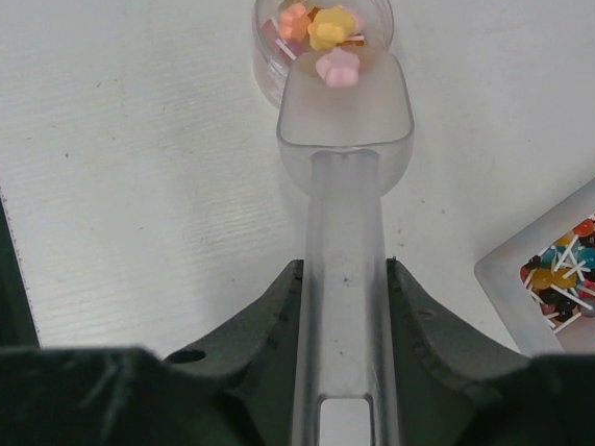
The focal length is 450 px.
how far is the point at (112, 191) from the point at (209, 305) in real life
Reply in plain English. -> roughly 9.8cm
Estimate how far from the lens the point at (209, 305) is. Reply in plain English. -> Roughly 30.7cm.
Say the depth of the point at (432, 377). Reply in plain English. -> The point at (432, 377) sits about 5.9cm away.
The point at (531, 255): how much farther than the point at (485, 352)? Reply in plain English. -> It's 20.8cm farther away.
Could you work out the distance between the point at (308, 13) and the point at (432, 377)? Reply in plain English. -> Straight line: 26.9cm.
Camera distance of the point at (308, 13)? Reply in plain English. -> Somewhere near 28.1cm.
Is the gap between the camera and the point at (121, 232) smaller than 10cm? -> Nope
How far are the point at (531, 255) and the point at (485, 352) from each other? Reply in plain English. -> Looks like 24.2cm.
